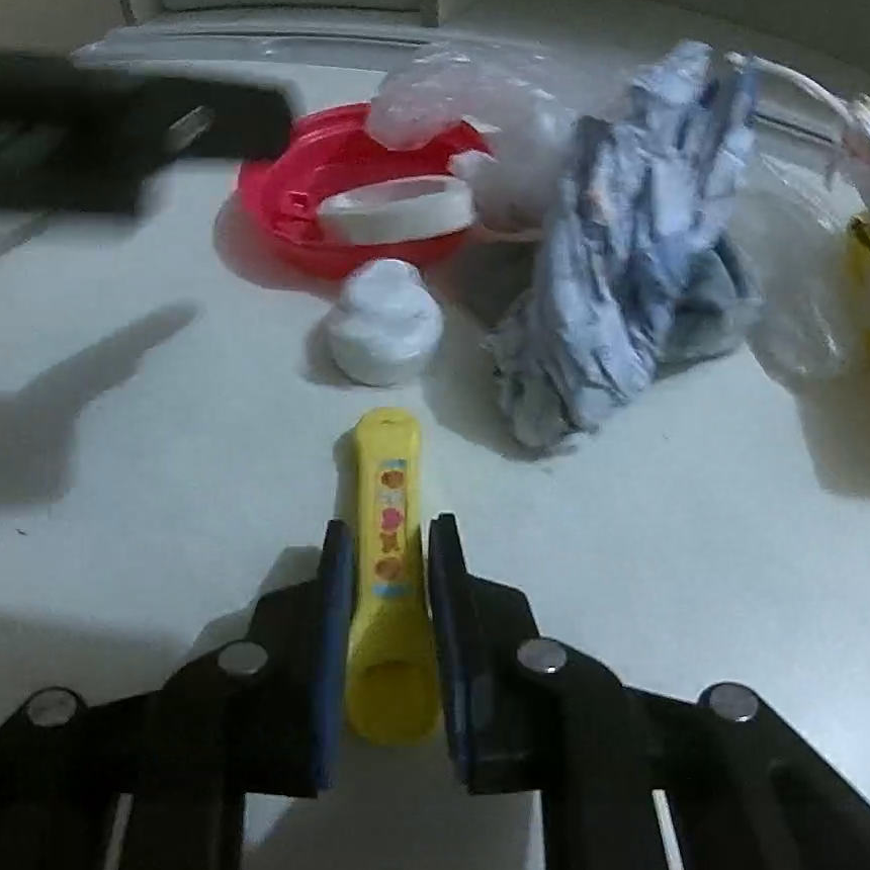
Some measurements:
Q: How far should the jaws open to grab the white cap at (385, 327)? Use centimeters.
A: ~3 centimeters
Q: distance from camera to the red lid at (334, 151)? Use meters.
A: ~0.21 meters
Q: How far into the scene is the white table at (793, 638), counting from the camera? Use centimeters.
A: ~11 centimeters
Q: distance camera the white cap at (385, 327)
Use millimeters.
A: ~160 millimeters
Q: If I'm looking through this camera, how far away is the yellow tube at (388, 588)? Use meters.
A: ~0.12 meters
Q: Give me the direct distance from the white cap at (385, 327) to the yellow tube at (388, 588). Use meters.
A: ~0.07 meters
